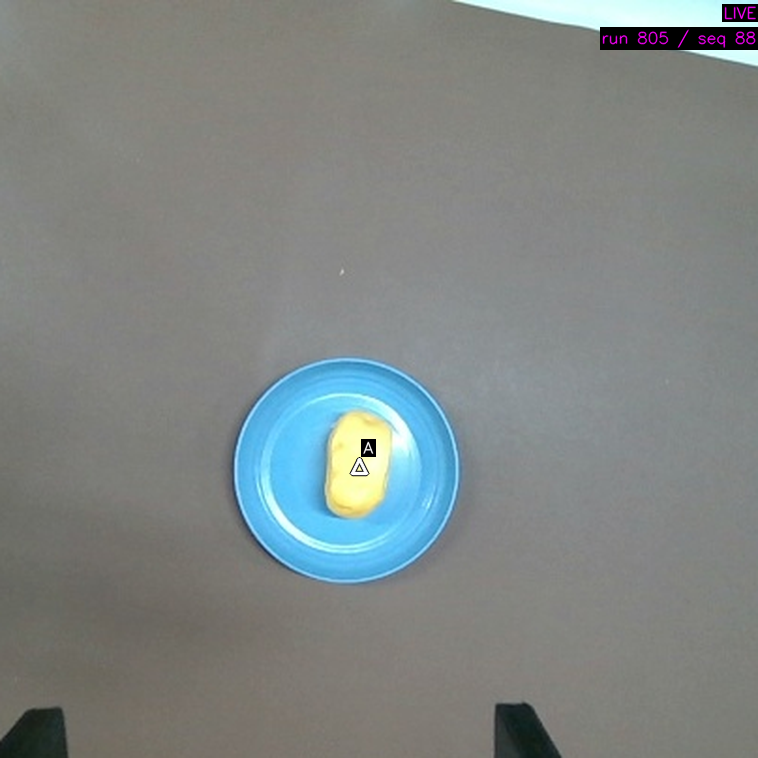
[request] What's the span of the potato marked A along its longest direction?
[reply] I make the potato marked A about 9.4 centimeters.
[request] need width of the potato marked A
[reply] I'd put it at 5.3 centimeters.
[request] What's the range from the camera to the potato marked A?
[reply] About 61.7 centimeters from the camera.
